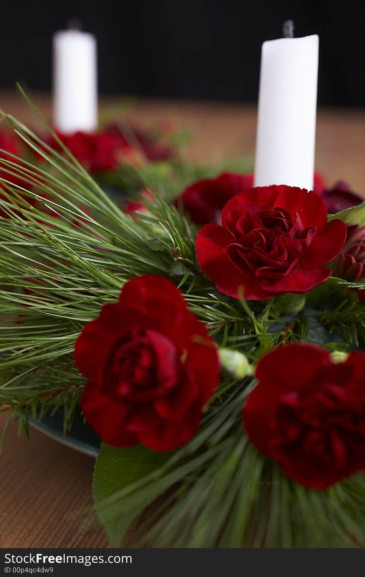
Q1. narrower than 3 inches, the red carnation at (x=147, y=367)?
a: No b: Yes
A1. b

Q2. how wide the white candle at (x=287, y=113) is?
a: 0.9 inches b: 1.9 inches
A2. a

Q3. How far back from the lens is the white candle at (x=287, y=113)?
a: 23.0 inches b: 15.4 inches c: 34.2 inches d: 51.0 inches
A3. b

